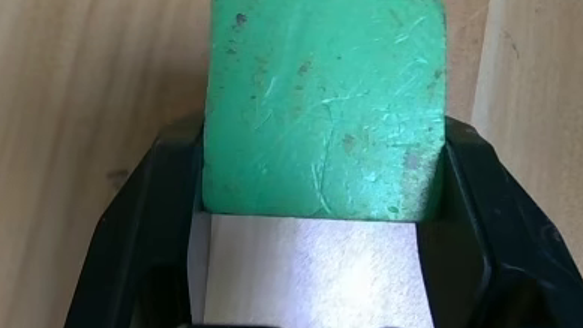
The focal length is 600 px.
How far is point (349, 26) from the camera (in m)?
0.099
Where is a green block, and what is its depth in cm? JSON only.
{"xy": [327, 90], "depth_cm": 9.7}
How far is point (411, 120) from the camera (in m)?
0.097
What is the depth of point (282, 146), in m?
0.096
